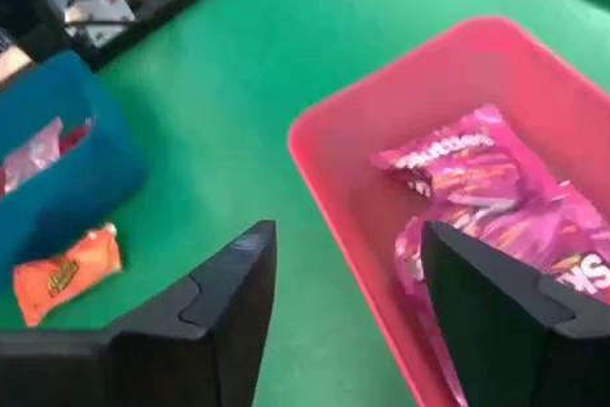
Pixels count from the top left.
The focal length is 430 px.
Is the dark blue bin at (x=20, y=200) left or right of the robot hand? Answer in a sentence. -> Relative to the end effector, the dark blue bin at (x=20, y=200) falls on the left.
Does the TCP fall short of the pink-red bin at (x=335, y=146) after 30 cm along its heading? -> nope
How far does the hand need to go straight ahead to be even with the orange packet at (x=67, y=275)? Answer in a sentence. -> The remaining forward travel before the fingers are even with the orange packet at (x=67, y=275) is 14.5 cm.
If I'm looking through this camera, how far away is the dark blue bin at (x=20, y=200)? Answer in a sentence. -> From the viewpoint of this photo, the dark blue bin at (x=20, y=200) is 27.6 cm away.
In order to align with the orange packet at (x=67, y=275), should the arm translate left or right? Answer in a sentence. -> The lateral correction needed for the orange packet at (x=67, y=275) is to the left.
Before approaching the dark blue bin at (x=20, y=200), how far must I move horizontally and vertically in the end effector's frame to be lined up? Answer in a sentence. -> To line the gripper up with the dark blue bin at (x=20, y=200) in its own frame, it should move 20.6 cm left and 5.9 cm down.
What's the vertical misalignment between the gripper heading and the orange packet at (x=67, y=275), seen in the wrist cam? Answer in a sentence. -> In the gripper's frame, the orange packet at (x=67, y=275) sits relative to its pointing line, up or down, at 10.9 cm down.
